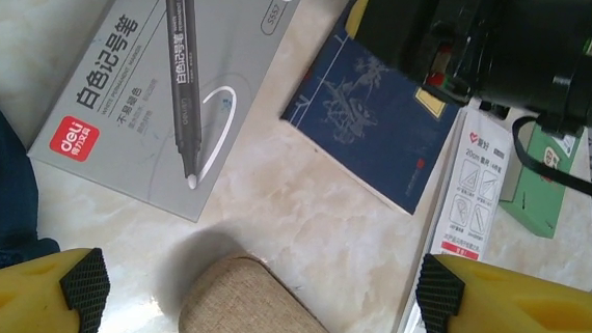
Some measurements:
Would an arrow drawn from the gripper pointing away from the navy blue pale-labelled book aim to the left or right?
=> left
If a wipe transition reveals the image starting from the left edge, is the gripper revealed after or before the navy blue pale-labelled book?
=> before
